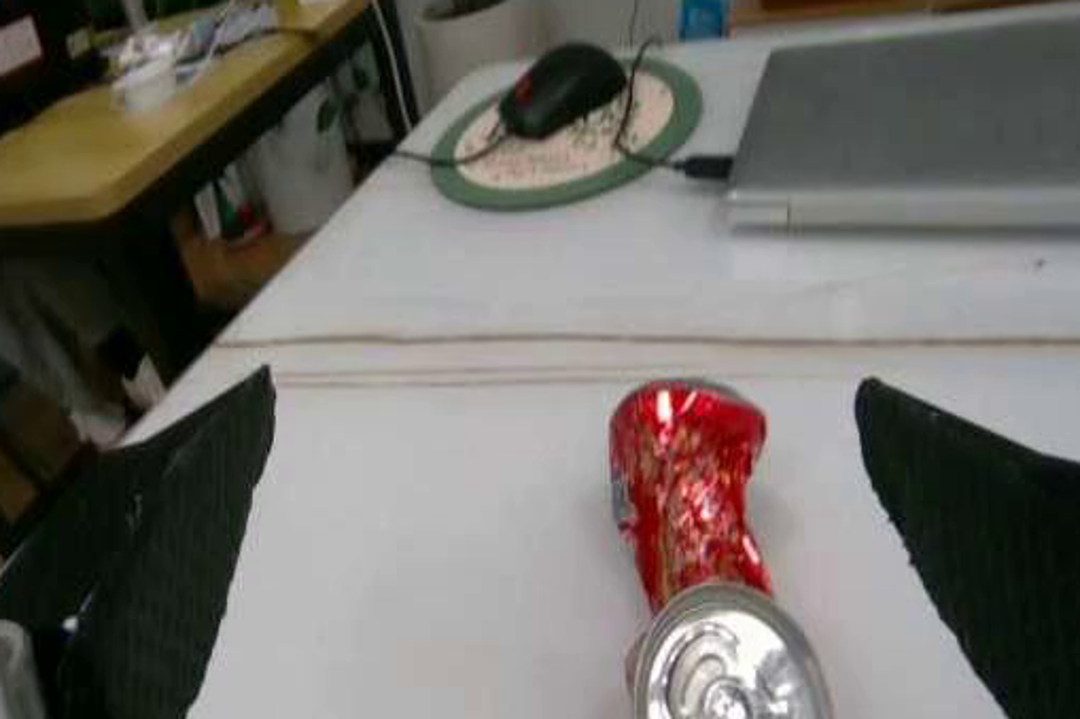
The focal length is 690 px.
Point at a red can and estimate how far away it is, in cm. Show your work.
Position in the image: (684, 435)
Opposite edges: (613, 498), (743, 493)
Span in the image = √((743 − 613)² + (498 − 493)²) = 130 px
Physical span ≈ 4.7 cm
Distance from the camera = focal length × physical span / span in the image = 690 × 4.7 / 130 = 24.9 cm
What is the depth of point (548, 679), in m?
0.238
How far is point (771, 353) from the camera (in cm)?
32.1
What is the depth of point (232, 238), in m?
2.664
